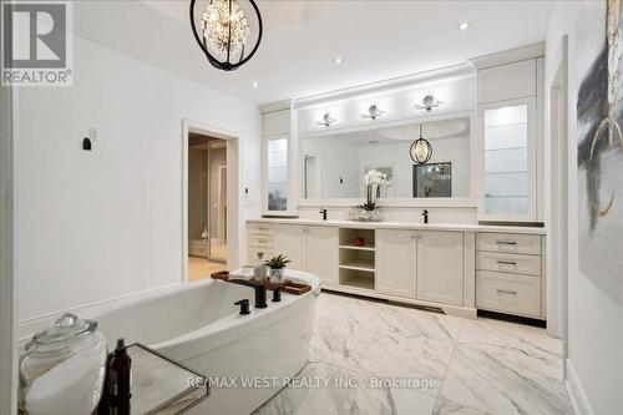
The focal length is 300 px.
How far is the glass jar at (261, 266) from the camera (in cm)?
220.3
